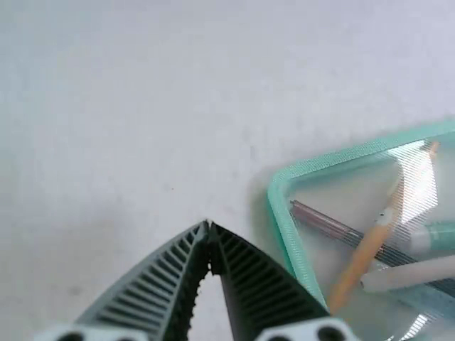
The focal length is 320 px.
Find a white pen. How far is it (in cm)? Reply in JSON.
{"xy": [409, 273], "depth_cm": 19.7}
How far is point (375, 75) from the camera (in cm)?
26.4
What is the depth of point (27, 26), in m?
0.30
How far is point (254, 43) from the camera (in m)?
0.28
